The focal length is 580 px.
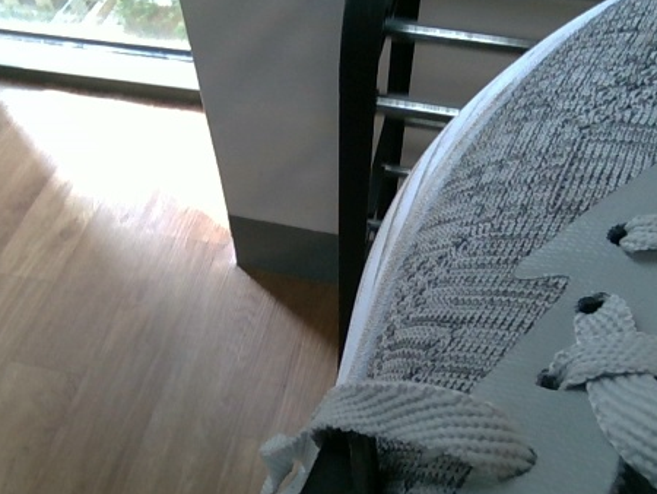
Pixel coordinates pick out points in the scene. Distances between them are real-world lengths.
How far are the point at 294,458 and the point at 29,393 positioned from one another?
2.563 ft

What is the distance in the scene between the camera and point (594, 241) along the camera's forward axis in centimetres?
8.8

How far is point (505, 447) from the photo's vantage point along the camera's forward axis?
67 millimetres

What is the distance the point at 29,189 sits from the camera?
0.976m

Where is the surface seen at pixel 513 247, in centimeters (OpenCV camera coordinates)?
(3.0, 0.0, 9.6)

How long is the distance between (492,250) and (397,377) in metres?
0.027

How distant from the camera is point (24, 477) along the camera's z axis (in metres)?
0.680

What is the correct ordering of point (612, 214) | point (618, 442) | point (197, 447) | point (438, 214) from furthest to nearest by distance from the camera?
point (197, 447) → point (438, 214) → point (612, 214) → point (618, 442)

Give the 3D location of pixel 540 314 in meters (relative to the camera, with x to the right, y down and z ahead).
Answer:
(0.030, 0.010, 0.082)

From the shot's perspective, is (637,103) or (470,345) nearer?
(470,345)

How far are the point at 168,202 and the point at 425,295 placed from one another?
91.5 centimetres

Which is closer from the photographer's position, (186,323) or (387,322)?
(387,322)

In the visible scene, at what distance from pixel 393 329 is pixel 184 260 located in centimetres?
82.3

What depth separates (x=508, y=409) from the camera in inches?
2.88

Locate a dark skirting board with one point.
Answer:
[285,249]

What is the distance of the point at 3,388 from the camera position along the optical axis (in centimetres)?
75.2

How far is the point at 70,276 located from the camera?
0.868m

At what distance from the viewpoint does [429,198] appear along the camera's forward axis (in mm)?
126
